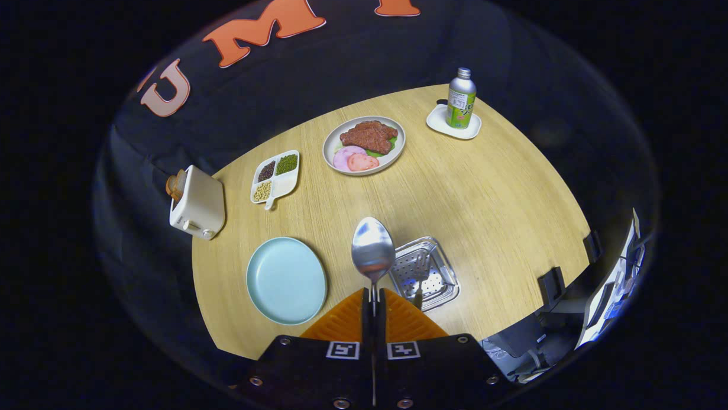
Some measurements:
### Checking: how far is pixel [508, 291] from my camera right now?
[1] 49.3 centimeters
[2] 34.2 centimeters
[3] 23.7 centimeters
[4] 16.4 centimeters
[3]

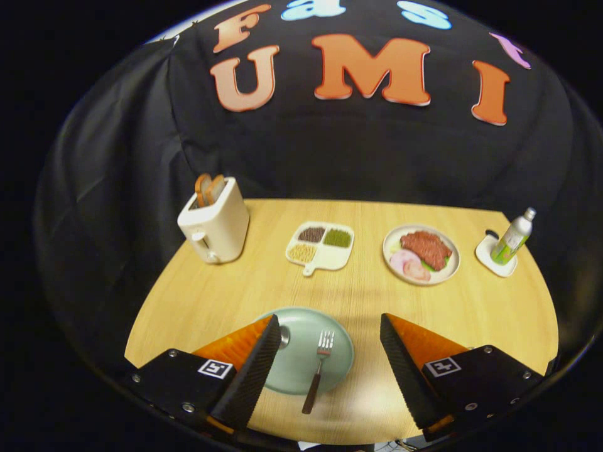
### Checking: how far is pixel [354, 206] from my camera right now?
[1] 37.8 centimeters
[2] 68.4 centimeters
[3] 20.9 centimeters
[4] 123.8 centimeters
[2]

